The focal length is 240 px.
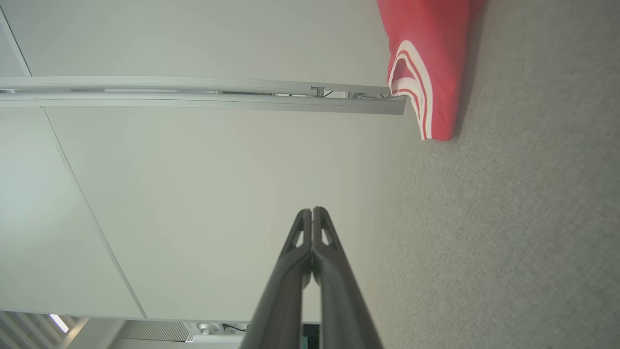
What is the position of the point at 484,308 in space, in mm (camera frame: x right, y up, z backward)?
(133, -103, -179)

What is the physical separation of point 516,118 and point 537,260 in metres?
0.091

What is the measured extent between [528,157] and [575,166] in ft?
0.099

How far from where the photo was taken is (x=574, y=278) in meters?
0.116

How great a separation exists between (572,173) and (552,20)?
0.294 feet

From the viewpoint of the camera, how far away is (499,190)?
171mm

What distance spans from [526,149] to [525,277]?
0.266 ft

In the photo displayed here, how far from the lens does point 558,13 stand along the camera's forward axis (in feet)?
0.418

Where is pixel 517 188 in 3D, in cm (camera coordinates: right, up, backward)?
(13.8, -1.0, -15.6)

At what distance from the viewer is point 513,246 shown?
156 mm

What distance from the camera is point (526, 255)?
0.146m

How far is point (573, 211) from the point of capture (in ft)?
0.390

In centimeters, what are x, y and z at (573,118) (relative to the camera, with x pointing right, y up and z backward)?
(14.0, 2.9, -12.1)

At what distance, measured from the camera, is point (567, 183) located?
0.123 m

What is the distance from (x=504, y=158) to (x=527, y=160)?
1.8 cm

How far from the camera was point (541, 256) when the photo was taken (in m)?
0.136

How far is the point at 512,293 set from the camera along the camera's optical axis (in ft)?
0.507
